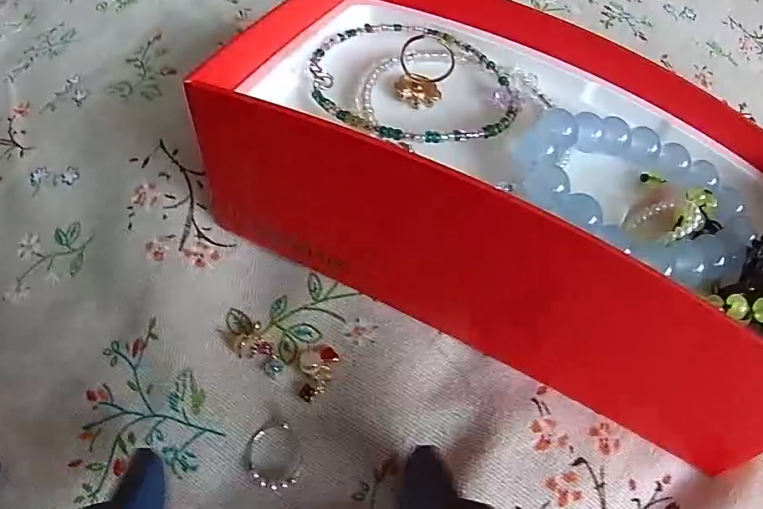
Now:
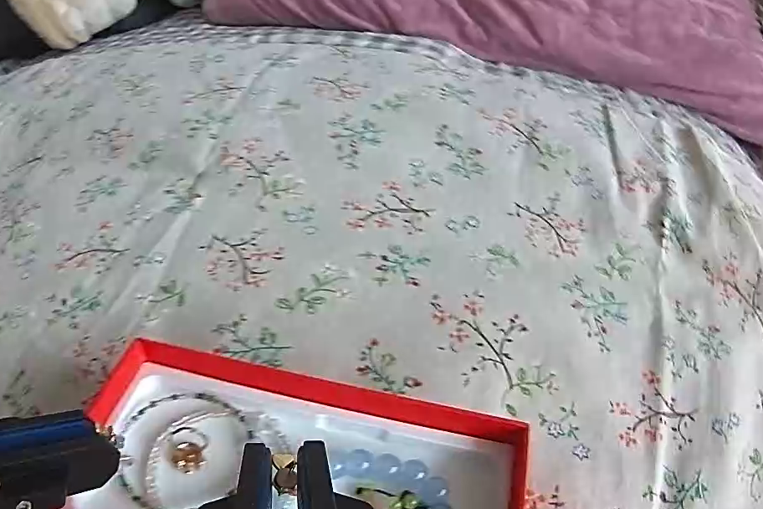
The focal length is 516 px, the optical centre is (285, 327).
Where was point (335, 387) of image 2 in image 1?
[609, 56]
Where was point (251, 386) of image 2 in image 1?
[501, 35]
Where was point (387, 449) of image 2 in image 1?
[674, 140]
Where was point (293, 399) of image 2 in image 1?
[555, 60]
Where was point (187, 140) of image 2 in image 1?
out of view
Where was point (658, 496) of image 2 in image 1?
out of view
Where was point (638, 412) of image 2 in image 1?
out of view
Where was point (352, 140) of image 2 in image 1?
out of view
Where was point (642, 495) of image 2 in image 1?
out of view
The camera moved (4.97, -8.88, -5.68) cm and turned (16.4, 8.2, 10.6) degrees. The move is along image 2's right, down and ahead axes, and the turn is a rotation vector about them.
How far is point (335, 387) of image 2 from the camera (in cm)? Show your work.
Match in image 1: (609, 56)
Lens distortion: too large to triangulate
Estimated depth ~ 21.3 cm
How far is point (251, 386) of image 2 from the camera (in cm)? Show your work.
Match in image 1: (501, 35)
Lens distortion: too large to triangulate
Estimated depth ~ 22.9 cm
